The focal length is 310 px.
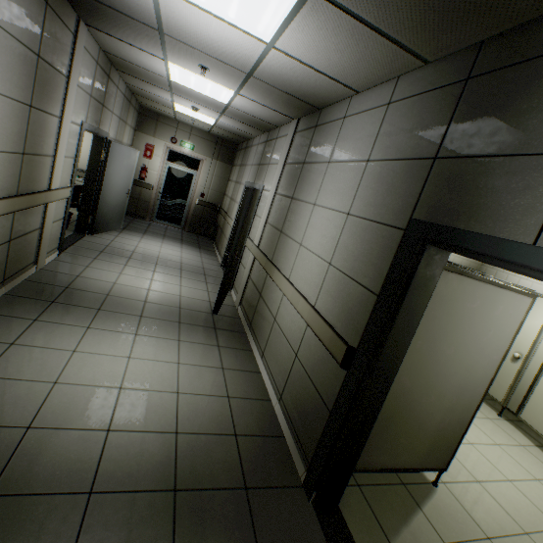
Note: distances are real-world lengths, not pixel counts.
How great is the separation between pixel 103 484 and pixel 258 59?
384 cm

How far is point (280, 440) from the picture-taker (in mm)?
2868

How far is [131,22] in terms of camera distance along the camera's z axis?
3.41m

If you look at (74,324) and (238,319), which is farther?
(238,319)

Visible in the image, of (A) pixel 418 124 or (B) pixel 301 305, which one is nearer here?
(A) pixel 418 124

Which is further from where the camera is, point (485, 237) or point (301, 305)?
point (301, 305)

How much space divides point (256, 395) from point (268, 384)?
8.8 inches

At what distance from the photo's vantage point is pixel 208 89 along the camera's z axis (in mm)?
5004

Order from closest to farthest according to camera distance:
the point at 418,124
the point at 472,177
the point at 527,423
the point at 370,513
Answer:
the point at 472,177 < the point at 418,124 < the point at 370,513 < the point at 527,423

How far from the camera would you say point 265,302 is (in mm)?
4366

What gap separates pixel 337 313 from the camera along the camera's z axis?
2.61 m

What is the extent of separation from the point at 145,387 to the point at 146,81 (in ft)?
18.5

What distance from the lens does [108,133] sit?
6.48 meters

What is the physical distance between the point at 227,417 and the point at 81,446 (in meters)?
1.15

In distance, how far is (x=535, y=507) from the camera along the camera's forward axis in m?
3.01

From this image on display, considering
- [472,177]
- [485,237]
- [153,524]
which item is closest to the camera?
[485,237]

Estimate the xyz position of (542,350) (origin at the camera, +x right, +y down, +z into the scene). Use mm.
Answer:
(3916, 1138, 4334)

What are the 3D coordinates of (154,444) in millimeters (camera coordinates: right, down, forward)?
(-882, 1314, 2447)

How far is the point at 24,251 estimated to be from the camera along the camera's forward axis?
4117 millimetres

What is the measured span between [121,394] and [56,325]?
1306 millimetres

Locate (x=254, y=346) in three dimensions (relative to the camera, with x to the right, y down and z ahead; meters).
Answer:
(-0.22, 1.02, 4.30)

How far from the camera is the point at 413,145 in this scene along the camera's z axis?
7.20ft

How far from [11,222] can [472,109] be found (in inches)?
174
